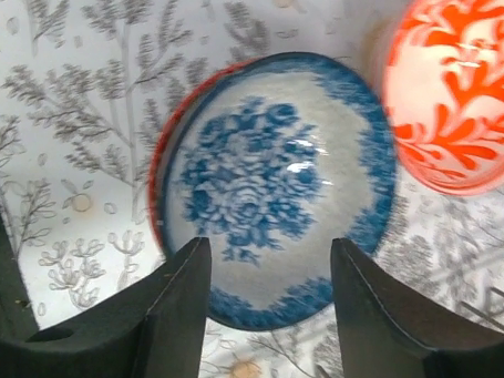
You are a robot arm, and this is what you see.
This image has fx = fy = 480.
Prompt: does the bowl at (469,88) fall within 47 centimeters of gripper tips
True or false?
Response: true

